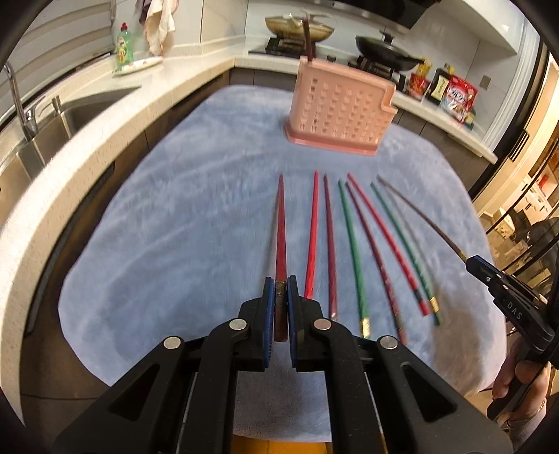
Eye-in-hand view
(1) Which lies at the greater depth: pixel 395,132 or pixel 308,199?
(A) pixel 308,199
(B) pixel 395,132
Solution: (B) pixel 395,132
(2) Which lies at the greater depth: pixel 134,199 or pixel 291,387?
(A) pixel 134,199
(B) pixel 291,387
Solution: (A) pixel 134,199
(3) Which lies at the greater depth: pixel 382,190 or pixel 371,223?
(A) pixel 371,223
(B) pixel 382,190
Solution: (B) pixel 382,190
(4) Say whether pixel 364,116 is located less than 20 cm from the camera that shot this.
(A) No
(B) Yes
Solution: (A) No
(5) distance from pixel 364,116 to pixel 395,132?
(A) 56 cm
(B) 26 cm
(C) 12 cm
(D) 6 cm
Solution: (B) 26 cm
